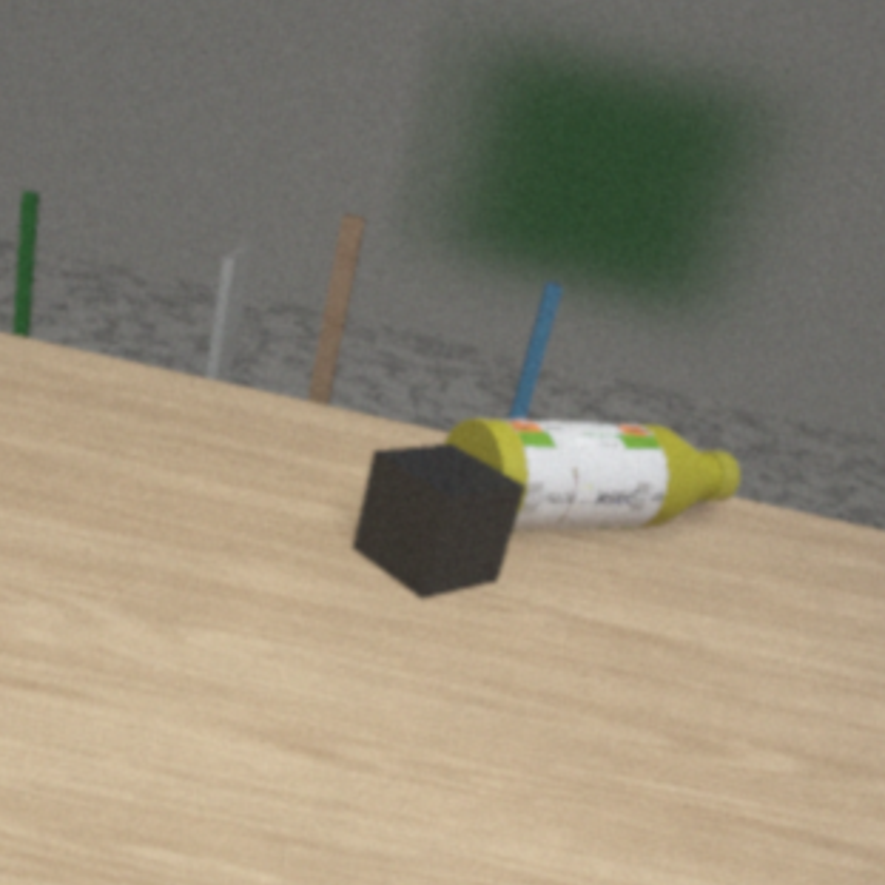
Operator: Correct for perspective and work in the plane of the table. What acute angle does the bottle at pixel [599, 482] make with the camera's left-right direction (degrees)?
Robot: roughly 31 degrees
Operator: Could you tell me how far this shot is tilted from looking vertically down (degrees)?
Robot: roughly 72 degrees
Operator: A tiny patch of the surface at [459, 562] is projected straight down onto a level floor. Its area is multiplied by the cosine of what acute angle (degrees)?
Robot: roughly 90 degrees
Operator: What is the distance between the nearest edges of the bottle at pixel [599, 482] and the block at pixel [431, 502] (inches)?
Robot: roughly 0.7 in
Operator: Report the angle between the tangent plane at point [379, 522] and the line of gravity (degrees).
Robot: roughly 0 degrees
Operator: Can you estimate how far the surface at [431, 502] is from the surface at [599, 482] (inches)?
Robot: roughly 4.9 in
